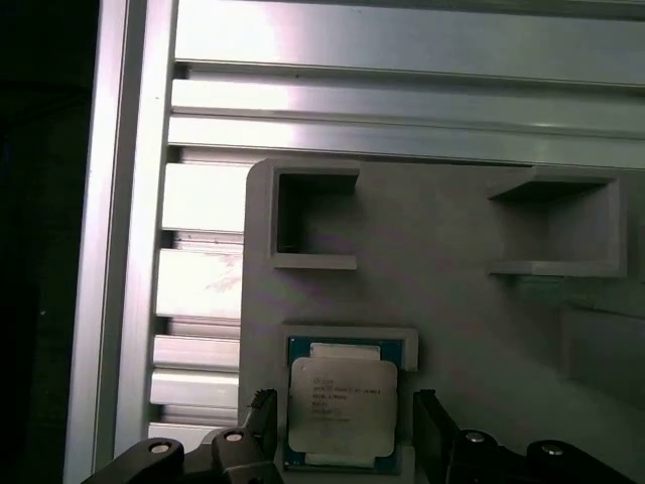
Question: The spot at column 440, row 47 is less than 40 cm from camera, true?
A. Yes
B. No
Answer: A. Yes

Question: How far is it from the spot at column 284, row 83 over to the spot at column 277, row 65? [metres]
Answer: 0.009 m

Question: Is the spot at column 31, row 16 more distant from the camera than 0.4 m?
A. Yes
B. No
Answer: A. Yes

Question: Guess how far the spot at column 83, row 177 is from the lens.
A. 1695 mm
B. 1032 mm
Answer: B. 1032 mm

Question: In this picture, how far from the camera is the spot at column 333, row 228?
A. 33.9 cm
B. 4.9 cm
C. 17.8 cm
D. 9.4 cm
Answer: C. 17.8 cm

